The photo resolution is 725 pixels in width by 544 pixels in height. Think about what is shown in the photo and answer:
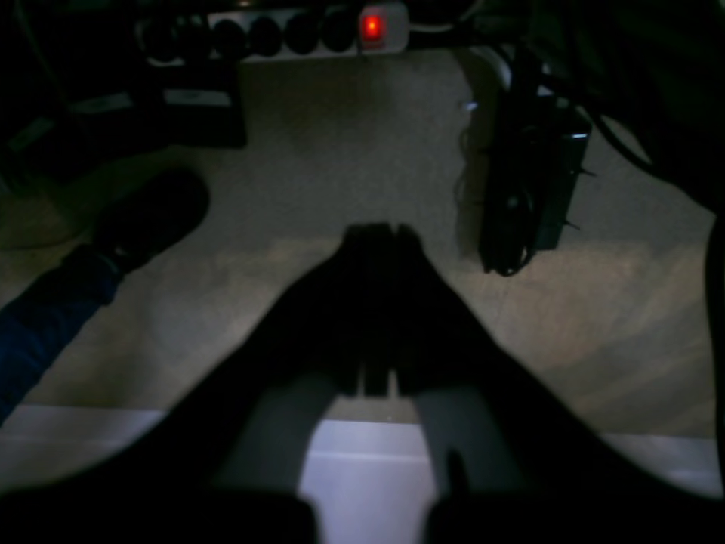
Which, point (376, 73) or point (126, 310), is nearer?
point (376, 73)

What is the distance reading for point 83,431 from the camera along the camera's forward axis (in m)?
1.116

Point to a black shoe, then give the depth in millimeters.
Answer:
(146, 219), 664 millimeters

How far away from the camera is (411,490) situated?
1029 mm

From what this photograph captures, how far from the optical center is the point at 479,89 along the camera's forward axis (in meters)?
0.572

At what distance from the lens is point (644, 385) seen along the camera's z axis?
100.1 centimetres

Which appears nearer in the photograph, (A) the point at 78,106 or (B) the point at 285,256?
(A) the point at 78,106

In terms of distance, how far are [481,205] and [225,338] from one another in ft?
2.110

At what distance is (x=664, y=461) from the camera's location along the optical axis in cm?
111.8

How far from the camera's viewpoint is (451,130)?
0.609 meters

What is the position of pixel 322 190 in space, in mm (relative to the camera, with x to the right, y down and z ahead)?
(-66, -137, 691)

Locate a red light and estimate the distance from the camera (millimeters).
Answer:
[371, 27], 438 millimeters

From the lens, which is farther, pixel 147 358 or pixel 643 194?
pixel 147 358

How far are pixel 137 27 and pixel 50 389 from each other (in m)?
1.097

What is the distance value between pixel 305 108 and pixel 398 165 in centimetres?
16.4

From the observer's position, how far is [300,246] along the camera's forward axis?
773 millimetres

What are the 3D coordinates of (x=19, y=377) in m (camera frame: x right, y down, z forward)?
(-0.438, 0.135, 0.527)

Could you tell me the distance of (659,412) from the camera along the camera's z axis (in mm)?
1069

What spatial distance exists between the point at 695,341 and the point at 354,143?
87.7 cm
